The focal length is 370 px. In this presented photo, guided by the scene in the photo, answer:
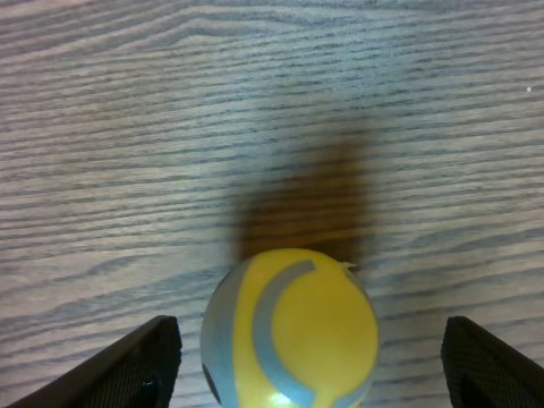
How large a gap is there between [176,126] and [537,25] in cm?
13.6

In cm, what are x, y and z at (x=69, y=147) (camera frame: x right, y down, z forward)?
(-7.9, -2.2, 15.2)

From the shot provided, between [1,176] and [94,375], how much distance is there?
0.128 m

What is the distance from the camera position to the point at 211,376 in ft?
0.350

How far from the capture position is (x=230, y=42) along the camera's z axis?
136mm

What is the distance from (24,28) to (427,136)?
157 millimetres

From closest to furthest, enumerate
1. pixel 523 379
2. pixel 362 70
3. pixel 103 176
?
pixel 523 379 < pixel 362 70 < pixel 103 176

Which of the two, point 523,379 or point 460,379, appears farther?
point 460,379

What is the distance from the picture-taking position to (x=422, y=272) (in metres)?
0.143

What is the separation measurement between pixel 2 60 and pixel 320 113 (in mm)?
123

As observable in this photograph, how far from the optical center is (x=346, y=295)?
0.348 feet

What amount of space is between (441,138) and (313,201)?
0.054 m

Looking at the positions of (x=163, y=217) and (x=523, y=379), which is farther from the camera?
(x=163, y=217)

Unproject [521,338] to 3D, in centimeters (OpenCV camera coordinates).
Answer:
(10.3, 5.6, 14.2)

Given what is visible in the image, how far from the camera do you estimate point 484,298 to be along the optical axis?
0.141 meters

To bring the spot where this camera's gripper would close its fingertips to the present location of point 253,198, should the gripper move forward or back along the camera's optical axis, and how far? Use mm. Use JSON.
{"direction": "forward", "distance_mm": 52}

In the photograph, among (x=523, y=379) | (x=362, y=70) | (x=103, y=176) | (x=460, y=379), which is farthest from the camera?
(x=103, y=176)

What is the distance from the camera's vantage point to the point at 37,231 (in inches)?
6.35

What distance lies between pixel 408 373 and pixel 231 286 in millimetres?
94

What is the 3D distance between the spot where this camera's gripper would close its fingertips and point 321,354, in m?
0.007

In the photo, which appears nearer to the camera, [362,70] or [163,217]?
[362,70]

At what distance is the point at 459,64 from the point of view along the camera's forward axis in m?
0.126

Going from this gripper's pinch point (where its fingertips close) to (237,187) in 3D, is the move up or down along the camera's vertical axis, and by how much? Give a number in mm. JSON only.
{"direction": "up", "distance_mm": 41}

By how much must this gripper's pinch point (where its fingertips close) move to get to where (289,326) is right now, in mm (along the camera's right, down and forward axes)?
(-4, -2, 3)

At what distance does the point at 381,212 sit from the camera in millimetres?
140

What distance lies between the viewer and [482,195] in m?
0.134

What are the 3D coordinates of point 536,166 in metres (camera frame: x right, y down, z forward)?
(0.100, -0.014, 0.129)
